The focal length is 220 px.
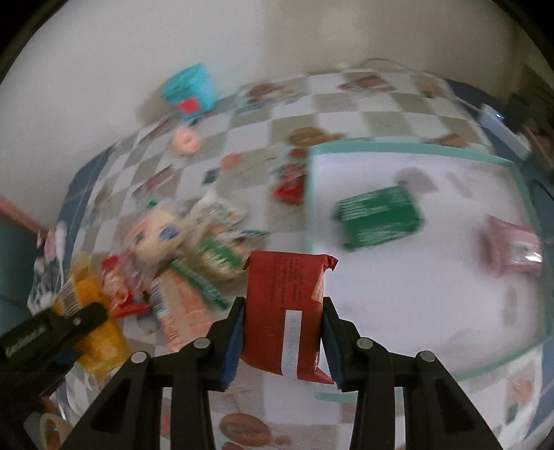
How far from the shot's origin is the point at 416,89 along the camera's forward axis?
269 millimetres

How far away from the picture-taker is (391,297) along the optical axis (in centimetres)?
15.7

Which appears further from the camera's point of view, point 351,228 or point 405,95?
point 405,95

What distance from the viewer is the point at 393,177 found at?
204mm

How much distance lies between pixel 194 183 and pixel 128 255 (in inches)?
5.24

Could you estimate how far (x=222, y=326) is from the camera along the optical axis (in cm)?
8.6

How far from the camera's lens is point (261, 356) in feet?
0.318

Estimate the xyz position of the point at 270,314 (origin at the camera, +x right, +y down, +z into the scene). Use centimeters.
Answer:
(-0.4, 4.4, 10.2)

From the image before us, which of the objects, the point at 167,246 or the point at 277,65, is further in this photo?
the point at 277,65

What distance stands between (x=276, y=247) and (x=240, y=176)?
10.5 centimetres

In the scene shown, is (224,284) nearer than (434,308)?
No

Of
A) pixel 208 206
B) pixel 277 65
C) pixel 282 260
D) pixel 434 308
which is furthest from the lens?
pixel 277 65

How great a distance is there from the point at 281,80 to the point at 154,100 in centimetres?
28.9

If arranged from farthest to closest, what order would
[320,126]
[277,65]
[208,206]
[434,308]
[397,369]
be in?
[277,65] > [320,126] > [208,206] > [434,308] > [397,369]

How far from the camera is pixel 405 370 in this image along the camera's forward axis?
5.6cm

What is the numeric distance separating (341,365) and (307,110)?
0.315 meters

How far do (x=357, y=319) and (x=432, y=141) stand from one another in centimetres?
24.1

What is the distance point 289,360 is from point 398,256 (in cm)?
13.4

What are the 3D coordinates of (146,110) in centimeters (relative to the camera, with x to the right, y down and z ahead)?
(-30.9, -28.3, 39.6)

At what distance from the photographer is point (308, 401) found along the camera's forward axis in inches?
5.33

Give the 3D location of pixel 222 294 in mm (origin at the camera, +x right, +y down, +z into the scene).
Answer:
(-52, 65, 194)

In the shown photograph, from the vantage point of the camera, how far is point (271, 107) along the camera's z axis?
1.019ft

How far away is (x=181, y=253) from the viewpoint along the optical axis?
18.4cm
